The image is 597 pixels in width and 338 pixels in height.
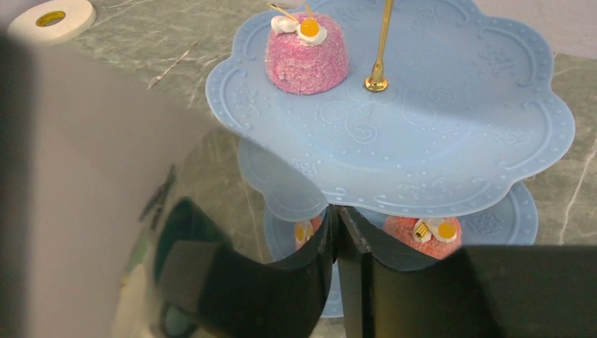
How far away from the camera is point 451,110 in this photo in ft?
0.58

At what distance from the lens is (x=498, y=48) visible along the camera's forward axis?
0.19 m

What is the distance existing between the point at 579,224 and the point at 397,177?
19.8cm

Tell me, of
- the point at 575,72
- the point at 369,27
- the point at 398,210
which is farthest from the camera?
the point at 575,72

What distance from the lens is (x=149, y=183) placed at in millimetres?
296

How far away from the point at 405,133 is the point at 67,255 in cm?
27.1

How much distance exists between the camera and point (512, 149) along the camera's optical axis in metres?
0.15

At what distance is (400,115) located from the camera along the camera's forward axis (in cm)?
17.9

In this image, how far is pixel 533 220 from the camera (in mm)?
223

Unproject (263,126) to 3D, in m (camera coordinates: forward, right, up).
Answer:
(0.173, -0.023, 0.023)

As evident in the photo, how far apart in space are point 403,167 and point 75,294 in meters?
0.24

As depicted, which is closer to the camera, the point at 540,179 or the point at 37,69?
the point at 540,179

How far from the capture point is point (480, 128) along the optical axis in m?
0.17

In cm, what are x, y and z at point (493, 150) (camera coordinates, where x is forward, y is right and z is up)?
(15.4, 9.6, 0.9)

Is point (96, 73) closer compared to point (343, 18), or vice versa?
point (343, 18)

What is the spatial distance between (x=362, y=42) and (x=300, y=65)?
0.06 m

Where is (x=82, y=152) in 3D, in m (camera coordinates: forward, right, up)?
(0.324, -0.238, 0.016)

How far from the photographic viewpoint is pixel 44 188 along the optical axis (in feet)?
0.97

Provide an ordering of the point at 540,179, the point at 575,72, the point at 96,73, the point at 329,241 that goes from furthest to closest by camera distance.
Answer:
the point at 96,73 → the point at 575,72 → the point at 540,179 → the point at 329,241

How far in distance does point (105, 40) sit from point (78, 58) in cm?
4.6

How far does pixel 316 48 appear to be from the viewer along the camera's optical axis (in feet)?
0.58

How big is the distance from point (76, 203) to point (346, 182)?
26.8 cm
